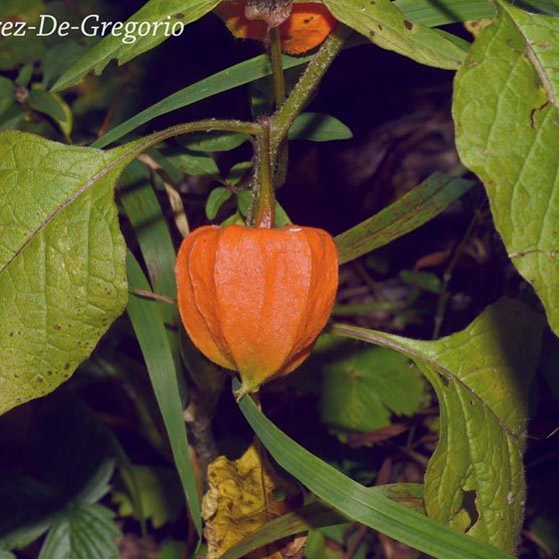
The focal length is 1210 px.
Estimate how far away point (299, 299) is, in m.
0.301
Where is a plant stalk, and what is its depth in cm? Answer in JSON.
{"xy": [264, 181], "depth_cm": 32.6}
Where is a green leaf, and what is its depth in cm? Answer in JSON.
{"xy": [2, 284], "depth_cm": 32.4}
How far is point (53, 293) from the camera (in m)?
0.321
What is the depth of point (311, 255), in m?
0.302
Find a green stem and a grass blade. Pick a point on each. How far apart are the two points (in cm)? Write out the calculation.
Green stem: pixel (198, 129), depth ~ 33.4 cm
Grass blade: pixel (380, 508), depth ~ 35.2 cm
Difference in the image plane ~ 12.0 cm
Depth difference = 35.2 - 33.4 = 1.8 cm
Straight-line distance = sqrt(difference in the image plane**2 + depth difference**2) = sqrt(12.0**2 + 1.8**2) = 12.1 cm
